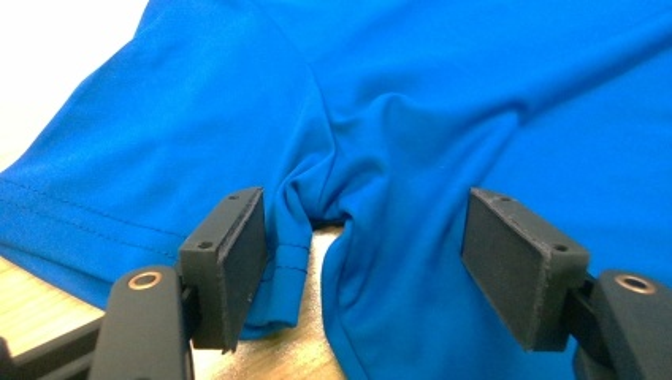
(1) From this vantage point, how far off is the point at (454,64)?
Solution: Depth: 13.3 centimeters.
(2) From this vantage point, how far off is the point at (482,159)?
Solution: Depth: 10.8 centimeters.
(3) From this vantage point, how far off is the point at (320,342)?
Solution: Depth: 8.7 centimeters.
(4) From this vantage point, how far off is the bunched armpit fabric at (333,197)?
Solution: Depth: 10.0 centimeters.
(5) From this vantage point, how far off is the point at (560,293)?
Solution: Depth: 6.3 centimeters.
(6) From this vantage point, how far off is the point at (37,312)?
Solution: Depth: 10.1 centimeters.
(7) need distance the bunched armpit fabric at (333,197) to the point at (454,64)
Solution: Straight line: 7.7 centimeters.
